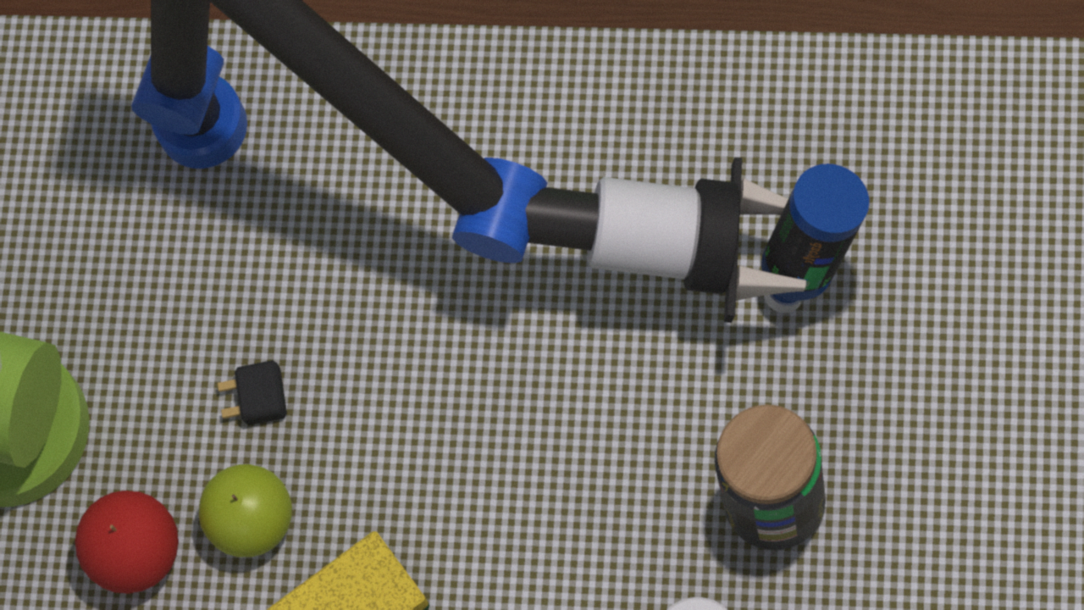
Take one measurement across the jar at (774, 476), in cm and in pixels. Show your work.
True size ≈ 7.4 cm
Edges: (718, 483), (822, 471)
Size in the image = √((822 - 718)² + (483 - 471)²) = 105 px
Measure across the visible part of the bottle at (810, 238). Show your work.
True size ≈ 5.3 cm
Edges: (778, 222), (844, 255)
Size in the image = √((844 - 778)² + (255 - 222)²) = 74 px
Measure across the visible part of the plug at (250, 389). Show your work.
True size ≈ 4.6 cm
Edges: (246, 365), (256, 423)
Size in the image = √((256 - 246)² + (423 - 365)²) = 59 px
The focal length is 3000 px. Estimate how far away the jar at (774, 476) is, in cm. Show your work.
Distance = focal length × true size / size in the image = 3000 × 7.4 / 105 = 211.4 cm
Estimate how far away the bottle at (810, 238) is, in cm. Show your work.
Distance = focal length × true size / size in the image = 3000 × 5.3 / 74 = 214.9 cm
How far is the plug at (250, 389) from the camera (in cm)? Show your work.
Distance = focal length × true size / size in the image = 3000 × 4.6 / 59 = 233.9 cm
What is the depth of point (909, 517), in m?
2.233
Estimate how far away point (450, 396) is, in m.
2.305
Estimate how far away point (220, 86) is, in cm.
237.4
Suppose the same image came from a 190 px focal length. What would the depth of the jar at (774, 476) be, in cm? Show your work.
Distance = focal length × true size / size in the image = 190 × 7.4 / 105 = 13.4 cm
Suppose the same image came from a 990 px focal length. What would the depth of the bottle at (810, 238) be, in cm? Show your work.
Distance = focal length × true size / size in the image = 990 × 5.3 / 74 = 70.9 cm
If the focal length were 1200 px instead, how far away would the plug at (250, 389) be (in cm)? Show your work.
Distance = focal length × true size / size in the image = 1200 × 4.6 / 59 = 93.6 cm
